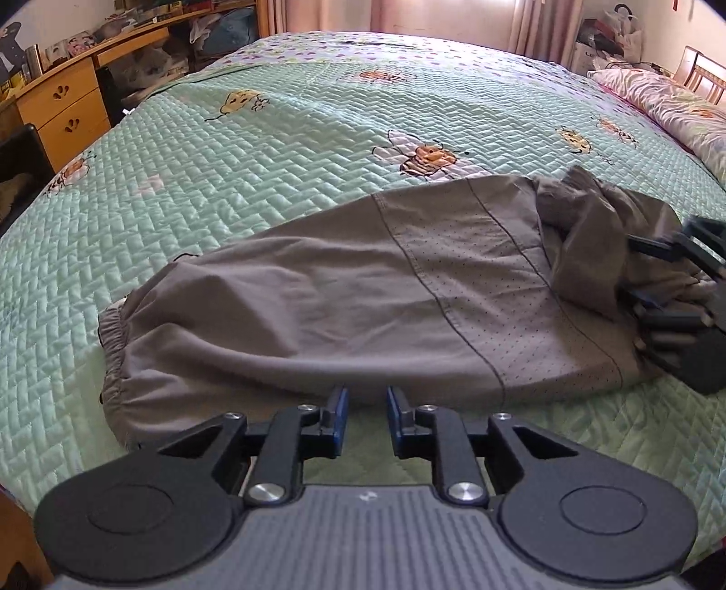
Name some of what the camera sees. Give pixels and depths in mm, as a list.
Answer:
- bed (254, 150): 369 mm

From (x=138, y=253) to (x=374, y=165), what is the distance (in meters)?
0.255

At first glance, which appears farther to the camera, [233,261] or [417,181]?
[417,181]

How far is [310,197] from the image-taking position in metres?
0.305

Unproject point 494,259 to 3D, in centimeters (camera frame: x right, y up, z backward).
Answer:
(9.9, 4.2, -25.0)

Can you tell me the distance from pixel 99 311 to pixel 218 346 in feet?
0.460

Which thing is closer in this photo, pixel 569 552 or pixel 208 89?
pixel 569 552

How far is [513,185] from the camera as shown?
1.020 ft

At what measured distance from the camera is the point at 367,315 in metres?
0.221

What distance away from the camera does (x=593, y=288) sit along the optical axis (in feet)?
0.699

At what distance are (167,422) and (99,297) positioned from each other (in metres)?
0.159

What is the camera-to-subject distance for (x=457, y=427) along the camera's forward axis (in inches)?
3.48

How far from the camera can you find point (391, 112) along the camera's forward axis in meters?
0.451

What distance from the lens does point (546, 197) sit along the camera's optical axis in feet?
0.810

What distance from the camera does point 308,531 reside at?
0.051m

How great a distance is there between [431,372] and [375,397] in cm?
3.4

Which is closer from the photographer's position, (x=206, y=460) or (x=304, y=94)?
(x=206, y=460)

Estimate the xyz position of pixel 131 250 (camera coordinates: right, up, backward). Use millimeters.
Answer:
(-221, 59, -259)
